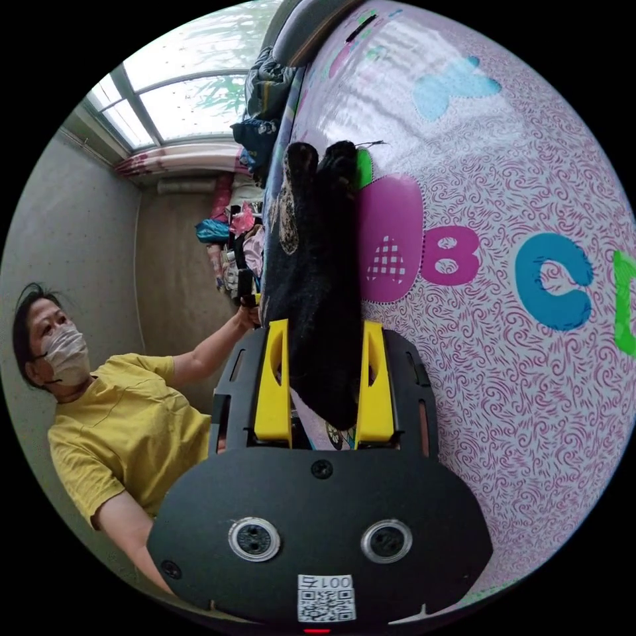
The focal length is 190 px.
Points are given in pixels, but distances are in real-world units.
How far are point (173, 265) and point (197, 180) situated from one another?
1295mm

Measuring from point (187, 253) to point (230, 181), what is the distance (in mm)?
1210

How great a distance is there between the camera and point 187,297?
247.5 centimetres

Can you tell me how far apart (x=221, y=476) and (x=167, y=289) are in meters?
3.32

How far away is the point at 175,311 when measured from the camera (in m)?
2.47

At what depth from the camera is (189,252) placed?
2.28 metres

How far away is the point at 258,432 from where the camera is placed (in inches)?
2.33

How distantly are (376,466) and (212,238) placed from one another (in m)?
2.65

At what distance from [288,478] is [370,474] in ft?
0.08

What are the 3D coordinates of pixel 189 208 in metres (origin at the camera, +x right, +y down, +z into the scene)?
(-1.907, -1.704, 2.055)

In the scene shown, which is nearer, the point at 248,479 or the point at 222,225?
the point at 248,479

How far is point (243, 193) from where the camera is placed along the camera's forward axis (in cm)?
194.6

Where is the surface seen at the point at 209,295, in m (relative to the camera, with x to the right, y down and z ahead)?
(-1.690, -0.440, 2.585)

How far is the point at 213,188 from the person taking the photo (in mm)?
1987

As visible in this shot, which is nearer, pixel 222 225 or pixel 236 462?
pixel 236 462

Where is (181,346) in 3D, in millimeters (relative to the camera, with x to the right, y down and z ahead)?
(-2335, 376, 2656)

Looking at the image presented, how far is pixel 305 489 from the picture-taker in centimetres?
3.9

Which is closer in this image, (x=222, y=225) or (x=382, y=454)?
(x=382, y=454)

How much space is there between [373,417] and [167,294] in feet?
10.99

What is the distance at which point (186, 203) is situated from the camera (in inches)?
79.08

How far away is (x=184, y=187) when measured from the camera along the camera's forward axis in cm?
182.4
